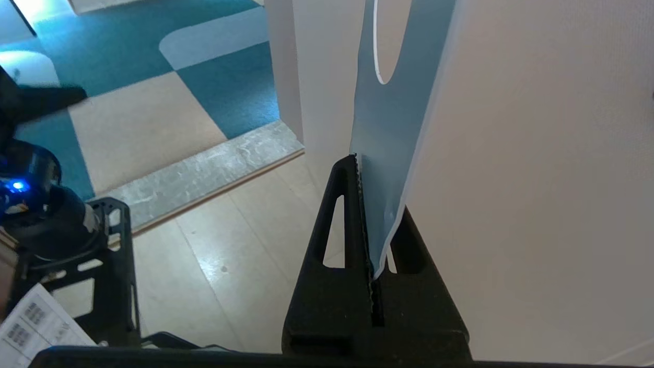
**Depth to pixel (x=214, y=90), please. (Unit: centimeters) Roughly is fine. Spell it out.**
one hundred sixty-five centimetres

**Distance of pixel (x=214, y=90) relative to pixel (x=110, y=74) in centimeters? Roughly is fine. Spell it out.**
sixty-three centimetres

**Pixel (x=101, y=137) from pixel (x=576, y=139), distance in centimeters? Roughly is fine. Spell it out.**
one hundred seventy centimetres

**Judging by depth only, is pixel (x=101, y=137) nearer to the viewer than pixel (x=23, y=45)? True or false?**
true

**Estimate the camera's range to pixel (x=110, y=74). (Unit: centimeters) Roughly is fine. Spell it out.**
one hundred seventy-eight centimetres

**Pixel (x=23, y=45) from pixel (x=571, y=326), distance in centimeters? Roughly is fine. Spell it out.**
two hundred eighty-seven centimetres

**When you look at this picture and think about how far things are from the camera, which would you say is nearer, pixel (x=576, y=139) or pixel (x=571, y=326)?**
pixel (x=576, y=139)

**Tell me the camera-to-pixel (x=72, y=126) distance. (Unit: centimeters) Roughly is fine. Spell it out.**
one hundred fifty-one centimetres

